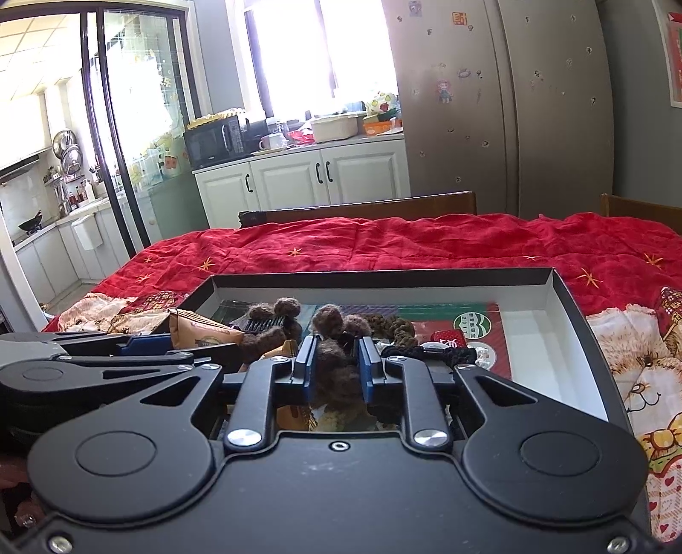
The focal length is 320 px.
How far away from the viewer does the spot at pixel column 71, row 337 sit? Looks like 14.2 centimetres.
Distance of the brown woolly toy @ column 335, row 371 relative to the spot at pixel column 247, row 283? approx 19.0 centimetres
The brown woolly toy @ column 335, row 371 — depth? 13.3 centimetres or so.
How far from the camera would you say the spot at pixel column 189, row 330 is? Close to 17.9 centimetres.
